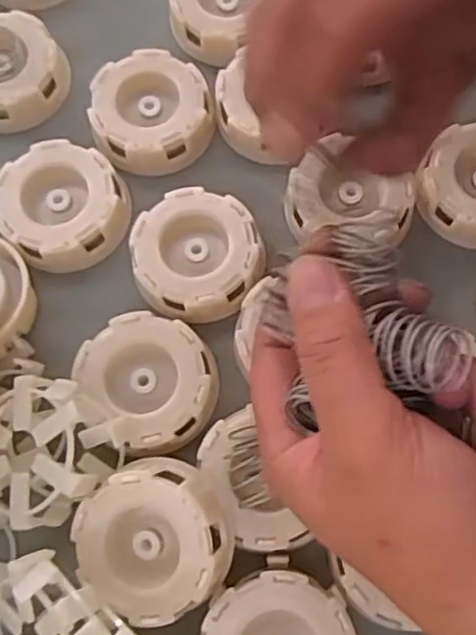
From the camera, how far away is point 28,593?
0.240 metres

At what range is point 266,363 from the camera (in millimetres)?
237

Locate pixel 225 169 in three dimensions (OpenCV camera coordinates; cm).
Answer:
(-0.6, -7.7, 35.2)

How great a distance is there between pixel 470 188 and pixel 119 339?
0.184 metres

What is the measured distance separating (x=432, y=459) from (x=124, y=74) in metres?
0.258

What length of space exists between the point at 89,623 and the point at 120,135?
22.0cm

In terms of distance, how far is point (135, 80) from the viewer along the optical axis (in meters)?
0.353

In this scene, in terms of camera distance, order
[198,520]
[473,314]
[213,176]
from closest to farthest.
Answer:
[198,520] → [473,314] → [213,176]

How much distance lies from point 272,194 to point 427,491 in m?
0.201

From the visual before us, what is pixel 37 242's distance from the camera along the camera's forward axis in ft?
1.054

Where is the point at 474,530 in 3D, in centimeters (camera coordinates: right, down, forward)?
(6.8, 6.2, 18.8)

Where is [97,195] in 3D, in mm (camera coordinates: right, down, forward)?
(-67, -58, 326)

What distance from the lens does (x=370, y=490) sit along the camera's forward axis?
0.618ft

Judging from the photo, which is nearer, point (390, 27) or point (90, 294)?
point (390, 27)

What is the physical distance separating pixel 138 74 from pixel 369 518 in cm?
26.1

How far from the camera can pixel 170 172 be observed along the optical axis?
352mm

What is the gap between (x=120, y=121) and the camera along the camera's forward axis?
1.112 ft

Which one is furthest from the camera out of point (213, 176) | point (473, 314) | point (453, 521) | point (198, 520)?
point (213, 176)

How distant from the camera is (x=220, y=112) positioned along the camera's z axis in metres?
0.350

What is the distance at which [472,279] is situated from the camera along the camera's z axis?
32.7cm

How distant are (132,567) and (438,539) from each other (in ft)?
0.446

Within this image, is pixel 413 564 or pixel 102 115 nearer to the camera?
pixel 413 564

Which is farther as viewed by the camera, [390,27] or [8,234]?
[8,234]
